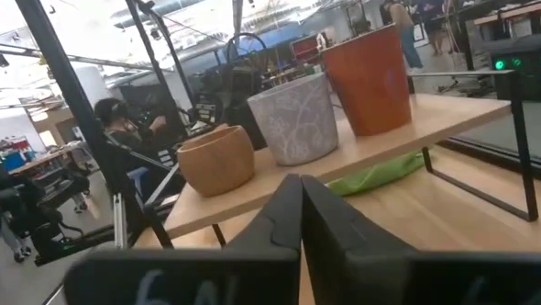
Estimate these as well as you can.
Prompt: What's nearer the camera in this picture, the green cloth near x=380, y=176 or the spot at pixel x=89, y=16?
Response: The green cloth near x=380, y=176.

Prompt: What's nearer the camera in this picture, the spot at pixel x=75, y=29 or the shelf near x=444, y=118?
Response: The shelf near x=444, y=118.

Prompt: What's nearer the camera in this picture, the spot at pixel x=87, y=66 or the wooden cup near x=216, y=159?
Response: The wooden cup near x=216, y=159.

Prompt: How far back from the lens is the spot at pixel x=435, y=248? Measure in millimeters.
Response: 366 millimeters.

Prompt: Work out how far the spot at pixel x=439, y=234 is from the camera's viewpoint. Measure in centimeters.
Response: 38.5 centimeters.

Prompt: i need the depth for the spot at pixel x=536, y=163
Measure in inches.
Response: 16.3 inches.

